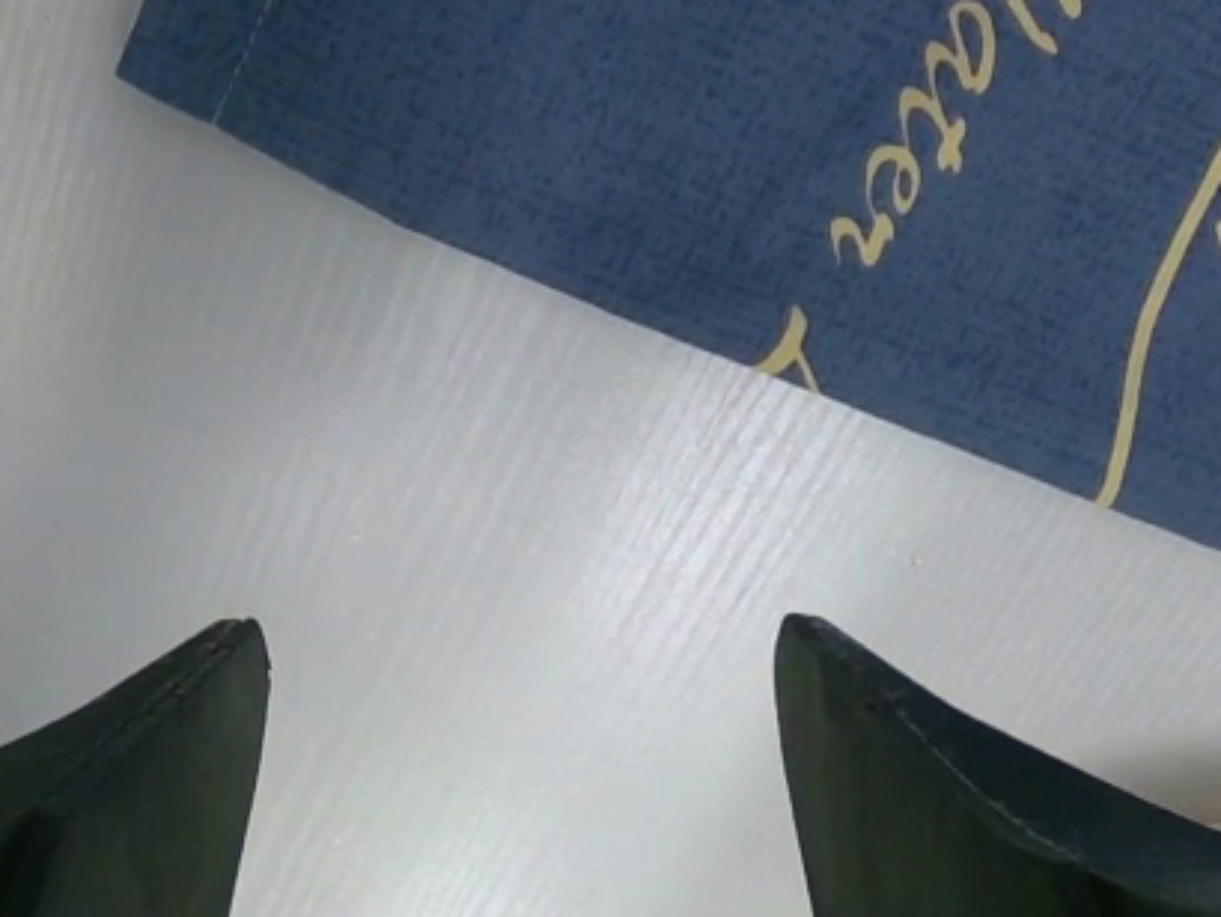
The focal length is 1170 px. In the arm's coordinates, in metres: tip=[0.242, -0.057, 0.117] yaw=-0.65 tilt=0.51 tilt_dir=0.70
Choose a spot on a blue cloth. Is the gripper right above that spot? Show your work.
Blue cloth: at (609, 34)
Where the gripper would land: (462, 406)
Offset right in the picture ≈ 0.029 m
Offset up in the picture ≈ 0.073 m
Picture right, in the arm's axes = (cos(yaw), sin(yaw)) = (cos(-0.65), sin(-0.65)) = (0.796, -0.605)
Picture up, in the arm's axes = (-sin(yaw), cos(yaw)) = (0.605, 0.796)
Move = offset right × picture right + offset up × picture up = 0.029 × (0.796, -0.605) + 0.073 × (0.605, 0.796) = (0.067, 0.041) m
Target = tip + move = (0.242, -0.057) + (0.067, 0.041) = (0.309, -0.016) m
Distance to move = √(0.067² + 0.041²) = 0.079 m
Lined up (within 0.02 m)? 0.079 ≥ 0.02, so no
